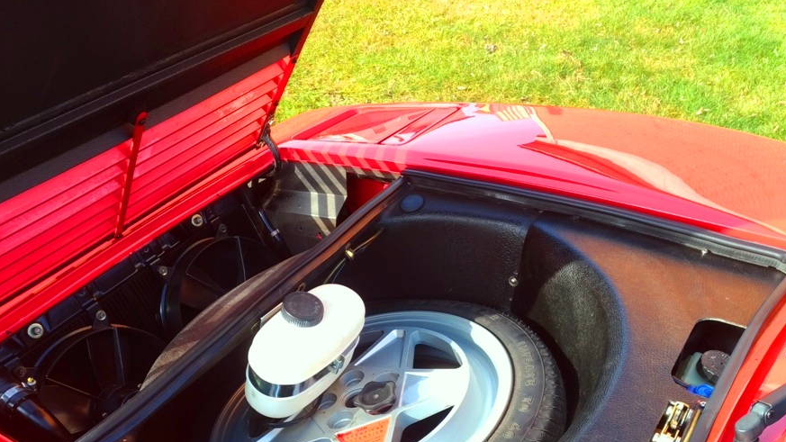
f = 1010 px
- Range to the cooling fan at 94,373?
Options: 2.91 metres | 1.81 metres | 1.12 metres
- 1.81 metres
